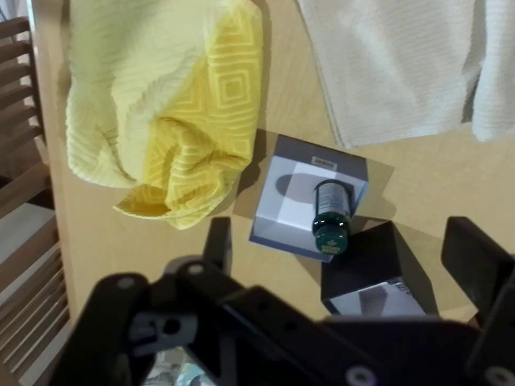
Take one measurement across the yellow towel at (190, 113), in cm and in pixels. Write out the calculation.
True span ≈ 23.6 cm
Edge pixels: (66, 111), (258, 115)
Apparent span = √((258 − 66)² + (115 − 111)²) = 192 px
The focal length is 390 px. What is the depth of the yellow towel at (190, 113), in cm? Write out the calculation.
Distance = focal length × true span ÷ apparent span = 390 × 23.6 ÷ 192 = 47.9 cm
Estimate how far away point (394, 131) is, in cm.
49.0
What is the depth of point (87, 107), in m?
0.504
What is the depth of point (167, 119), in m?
0.506
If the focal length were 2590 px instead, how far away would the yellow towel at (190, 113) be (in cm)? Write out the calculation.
Distance = focal length × true span ÷ apparent span = 2590 × 23.6 ÷ 192 = 318.4 cm
